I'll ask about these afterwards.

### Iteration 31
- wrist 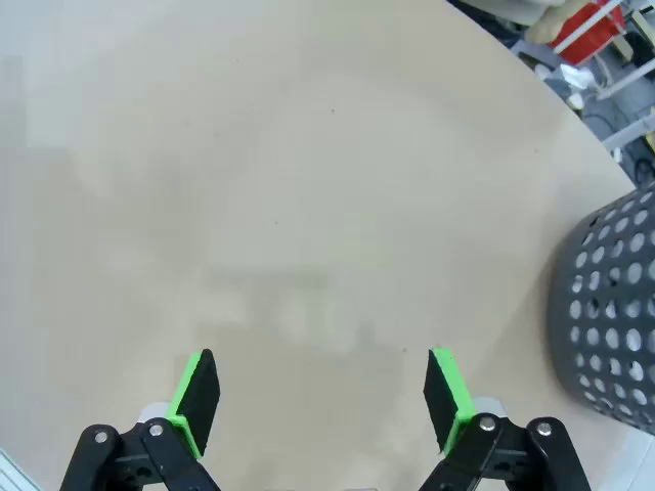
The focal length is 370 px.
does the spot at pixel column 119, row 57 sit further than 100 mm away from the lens yep

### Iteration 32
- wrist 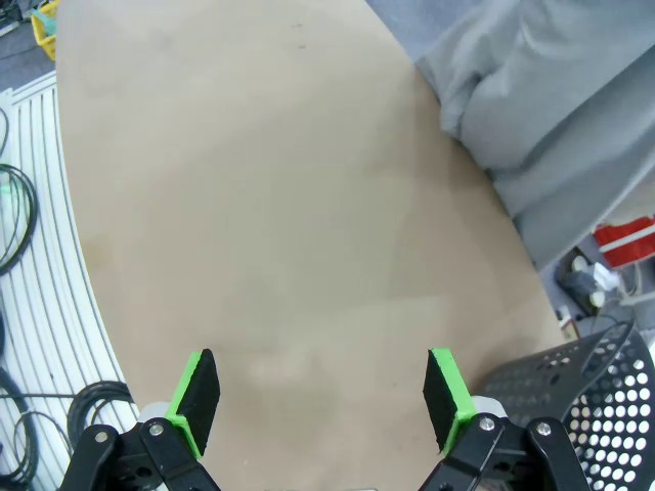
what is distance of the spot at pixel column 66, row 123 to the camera 425 mm

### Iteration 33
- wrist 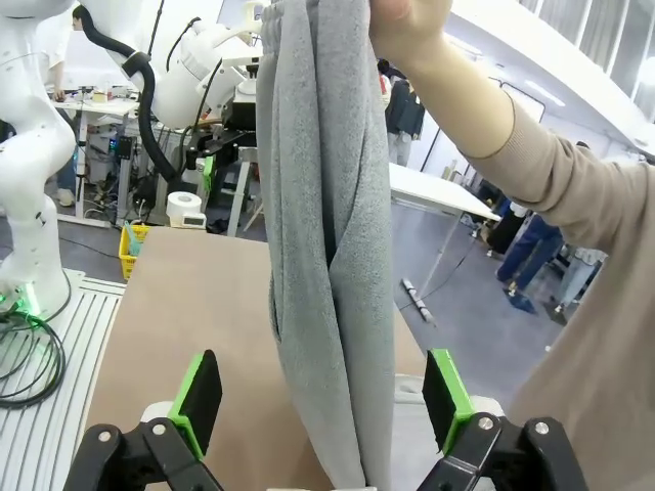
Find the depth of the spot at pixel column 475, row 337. 2443 mm
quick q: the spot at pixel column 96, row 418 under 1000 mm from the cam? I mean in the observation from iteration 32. yep

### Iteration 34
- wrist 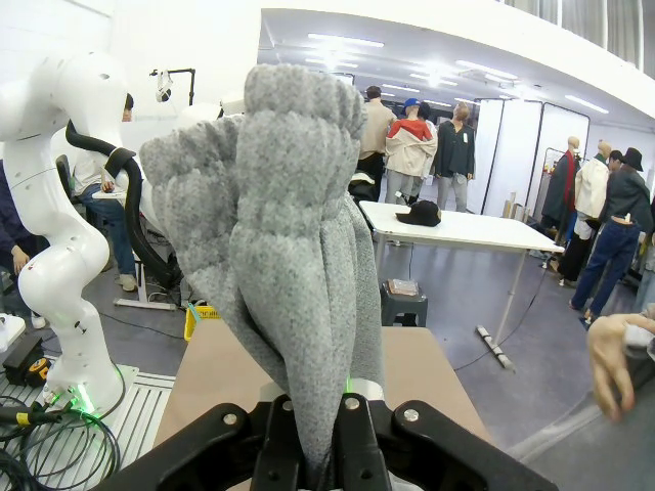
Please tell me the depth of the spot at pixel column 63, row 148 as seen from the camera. 2510 mm
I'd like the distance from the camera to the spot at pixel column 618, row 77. 3491 mm
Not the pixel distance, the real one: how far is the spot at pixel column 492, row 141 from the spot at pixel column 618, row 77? 2490 mm
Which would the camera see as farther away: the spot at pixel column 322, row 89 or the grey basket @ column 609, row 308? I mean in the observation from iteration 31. the spot at pixel column 322, row 89
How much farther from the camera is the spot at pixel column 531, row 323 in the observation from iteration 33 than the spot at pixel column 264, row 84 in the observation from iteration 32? 2359 mm

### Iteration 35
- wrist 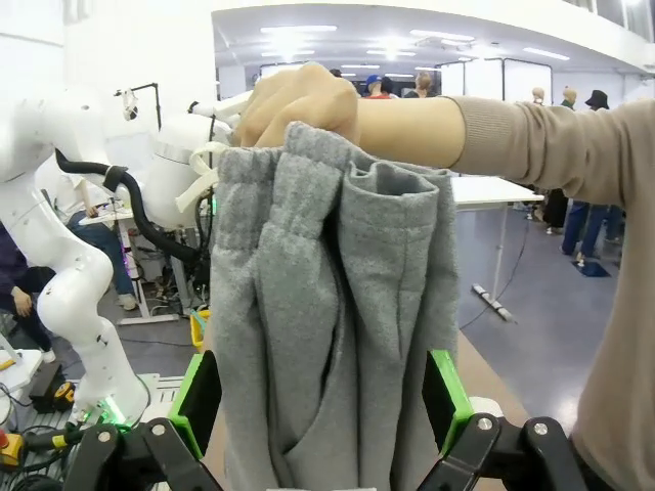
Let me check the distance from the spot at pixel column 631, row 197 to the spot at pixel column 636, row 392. 263 mm
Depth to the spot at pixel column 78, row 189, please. 2396 mm
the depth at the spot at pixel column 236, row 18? 3713 mm
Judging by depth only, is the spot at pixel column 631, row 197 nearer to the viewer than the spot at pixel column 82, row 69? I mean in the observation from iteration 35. yep
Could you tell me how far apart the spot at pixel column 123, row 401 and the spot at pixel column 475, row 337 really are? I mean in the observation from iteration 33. 2432 mm
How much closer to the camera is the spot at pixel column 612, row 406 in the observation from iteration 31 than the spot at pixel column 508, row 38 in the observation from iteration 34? 3262 mm
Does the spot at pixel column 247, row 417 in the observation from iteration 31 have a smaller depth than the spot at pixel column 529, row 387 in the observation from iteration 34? yep
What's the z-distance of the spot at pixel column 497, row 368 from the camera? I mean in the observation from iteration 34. 2152 mm
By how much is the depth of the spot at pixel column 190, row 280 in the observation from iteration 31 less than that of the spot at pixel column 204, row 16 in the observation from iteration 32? 288 mm
